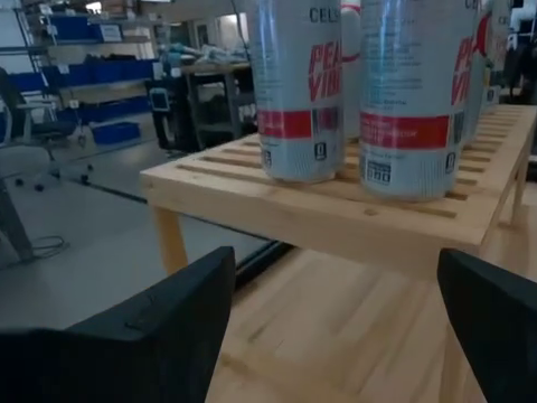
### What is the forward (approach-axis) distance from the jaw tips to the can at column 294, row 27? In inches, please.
4.8in

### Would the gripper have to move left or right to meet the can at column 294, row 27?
Left

